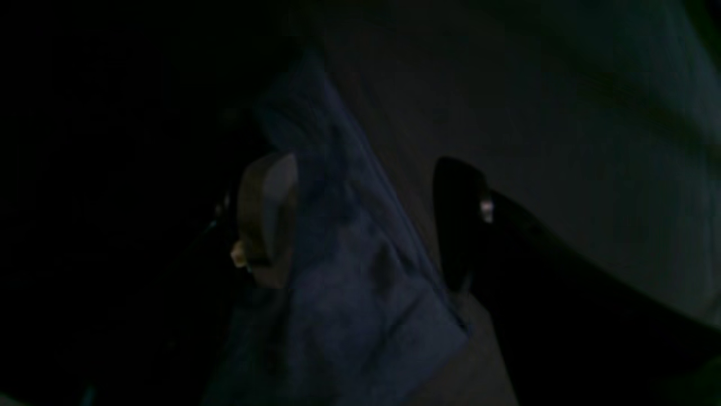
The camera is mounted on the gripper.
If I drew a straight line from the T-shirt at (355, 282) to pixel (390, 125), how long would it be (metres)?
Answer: That's roughly 0.102 m.
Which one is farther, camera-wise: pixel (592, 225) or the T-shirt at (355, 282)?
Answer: I think pixel (592, 225).
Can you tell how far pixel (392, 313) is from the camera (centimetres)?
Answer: About 21.4 cm from the camera.
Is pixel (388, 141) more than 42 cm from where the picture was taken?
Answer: No.
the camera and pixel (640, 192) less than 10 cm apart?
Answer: No.
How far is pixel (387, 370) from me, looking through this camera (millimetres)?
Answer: Depth: 223 mm.
